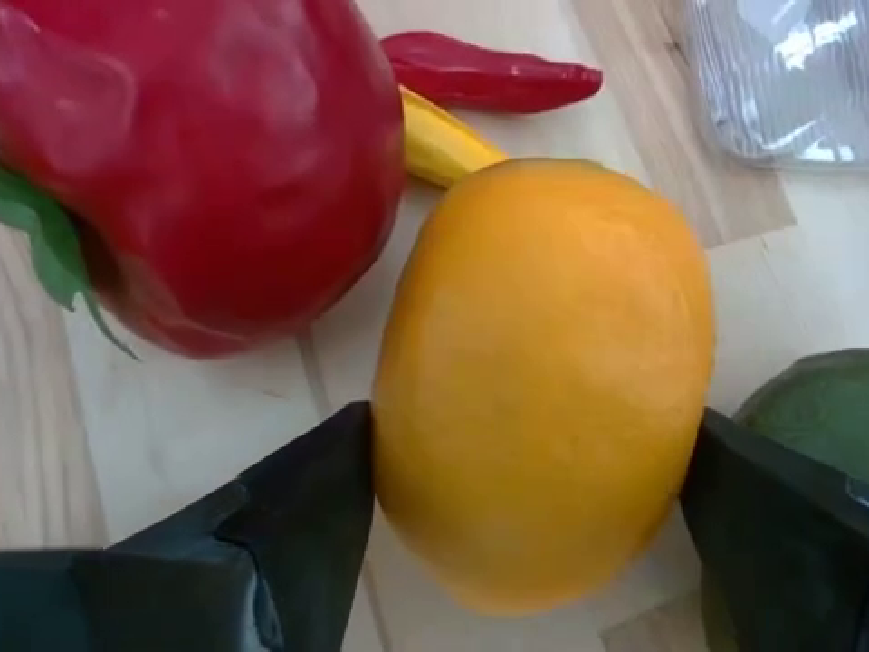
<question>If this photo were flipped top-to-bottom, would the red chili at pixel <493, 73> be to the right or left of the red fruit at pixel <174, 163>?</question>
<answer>right</answer>
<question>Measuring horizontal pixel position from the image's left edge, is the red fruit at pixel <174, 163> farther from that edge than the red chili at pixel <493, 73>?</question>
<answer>no</answer>
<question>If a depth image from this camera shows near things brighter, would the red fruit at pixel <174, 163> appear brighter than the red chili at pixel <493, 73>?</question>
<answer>yes</answer>
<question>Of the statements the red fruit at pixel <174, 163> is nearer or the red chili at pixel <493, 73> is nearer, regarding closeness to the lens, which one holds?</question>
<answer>the red fruit is nearer</answer>
